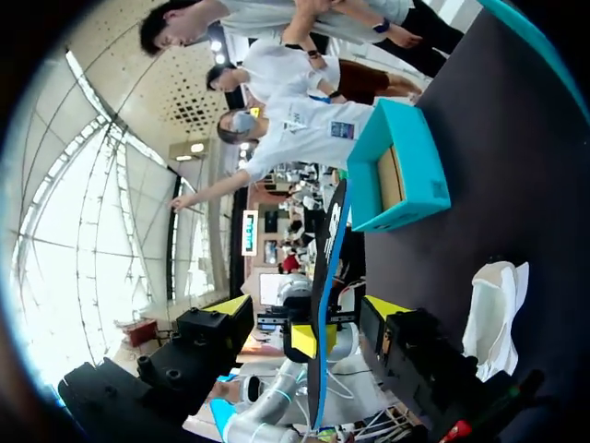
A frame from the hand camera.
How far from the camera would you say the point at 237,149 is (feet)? 21.8
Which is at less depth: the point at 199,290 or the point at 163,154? point at 163,154
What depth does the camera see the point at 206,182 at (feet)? 20.6
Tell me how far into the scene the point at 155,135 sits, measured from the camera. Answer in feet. 14.1
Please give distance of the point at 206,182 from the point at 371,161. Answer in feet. 22.8
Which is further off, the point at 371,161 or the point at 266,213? point at 266,213
